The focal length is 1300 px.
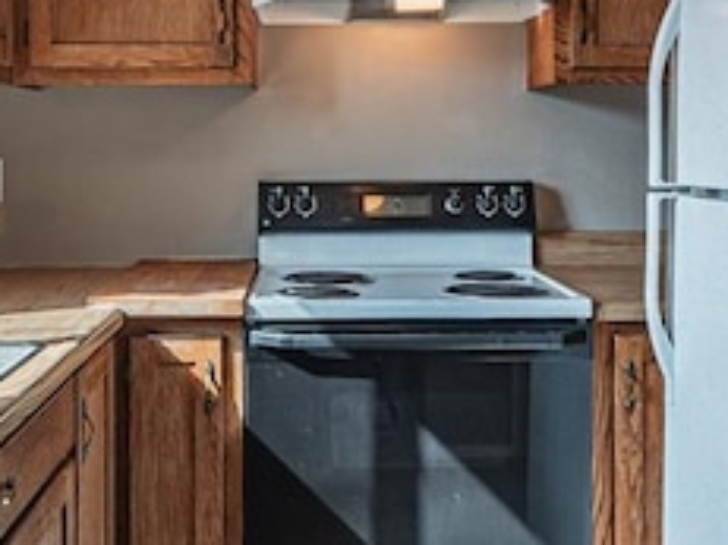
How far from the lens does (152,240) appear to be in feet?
10.8

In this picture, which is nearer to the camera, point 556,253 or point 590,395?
point 590,395

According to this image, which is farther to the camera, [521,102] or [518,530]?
[521,102]

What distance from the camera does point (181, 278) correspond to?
2988 mm

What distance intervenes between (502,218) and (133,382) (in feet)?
3.57

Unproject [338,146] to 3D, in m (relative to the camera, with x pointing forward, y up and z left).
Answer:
(3.29, 0.32, 0.07)

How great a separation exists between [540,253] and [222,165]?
0.84 meters

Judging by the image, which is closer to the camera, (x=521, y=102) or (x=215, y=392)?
(x=215, y=392)

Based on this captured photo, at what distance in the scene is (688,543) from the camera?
201cm

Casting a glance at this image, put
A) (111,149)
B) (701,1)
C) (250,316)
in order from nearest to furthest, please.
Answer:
(701,1), (250,316), (111,149)

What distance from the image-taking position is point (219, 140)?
10.7 feet

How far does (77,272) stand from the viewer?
10.4ft

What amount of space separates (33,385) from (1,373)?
90 mm

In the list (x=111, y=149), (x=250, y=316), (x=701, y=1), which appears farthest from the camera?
(x=111, y=149)

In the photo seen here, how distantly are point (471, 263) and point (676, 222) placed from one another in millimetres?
1263

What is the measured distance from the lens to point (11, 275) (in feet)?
10.2

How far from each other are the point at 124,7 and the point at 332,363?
3.15ft

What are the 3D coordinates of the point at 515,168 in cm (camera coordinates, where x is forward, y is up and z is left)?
(332, 26, -38)

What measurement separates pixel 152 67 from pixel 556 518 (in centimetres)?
134

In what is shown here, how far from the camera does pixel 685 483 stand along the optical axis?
2024 millimetres

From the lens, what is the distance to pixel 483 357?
8.73 feet

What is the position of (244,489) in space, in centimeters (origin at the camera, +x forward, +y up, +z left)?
(268, -45, 25)

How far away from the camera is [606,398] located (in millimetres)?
2712
